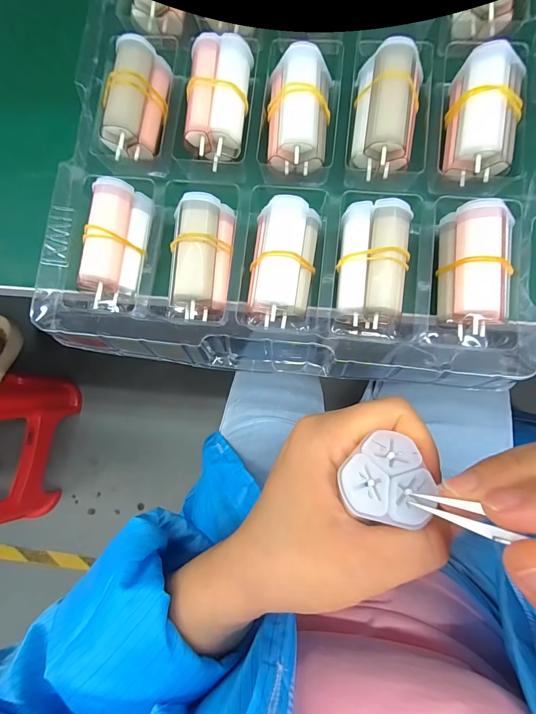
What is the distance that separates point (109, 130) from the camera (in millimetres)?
216

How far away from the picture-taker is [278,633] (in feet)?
0.553

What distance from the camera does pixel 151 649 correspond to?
0.162m

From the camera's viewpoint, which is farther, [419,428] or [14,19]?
[14,19]

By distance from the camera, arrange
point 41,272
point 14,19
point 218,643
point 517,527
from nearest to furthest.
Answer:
1. point 517,527
2. point 218,643
3. point 41,272
4. point 14,19

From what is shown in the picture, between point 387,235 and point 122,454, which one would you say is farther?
point 122,454

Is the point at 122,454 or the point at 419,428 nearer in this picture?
the point at 419,428

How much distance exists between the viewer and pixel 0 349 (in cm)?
81.6

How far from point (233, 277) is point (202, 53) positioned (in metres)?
0.137

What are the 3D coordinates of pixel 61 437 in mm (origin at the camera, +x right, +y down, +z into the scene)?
(-555, 217, 923)

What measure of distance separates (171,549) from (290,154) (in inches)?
10.33

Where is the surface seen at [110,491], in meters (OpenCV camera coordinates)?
(-0.417, 0.357, 0.908)

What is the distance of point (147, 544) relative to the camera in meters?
0.199

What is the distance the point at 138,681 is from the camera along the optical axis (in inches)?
6.47

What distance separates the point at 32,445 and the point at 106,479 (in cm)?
20.9

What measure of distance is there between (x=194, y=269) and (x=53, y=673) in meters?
0.225

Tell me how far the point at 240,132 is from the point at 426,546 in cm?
23.9

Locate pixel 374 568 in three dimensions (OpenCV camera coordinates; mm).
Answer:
(40, 79, 128)

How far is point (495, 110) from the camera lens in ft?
0.611

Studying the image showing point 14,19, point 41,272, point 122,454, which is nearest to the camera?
point 41,272

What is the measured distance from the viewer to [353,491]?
5.28 inches

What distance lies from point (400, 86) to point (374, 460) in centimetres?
20.7

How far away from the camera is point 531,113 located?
0.197 meters
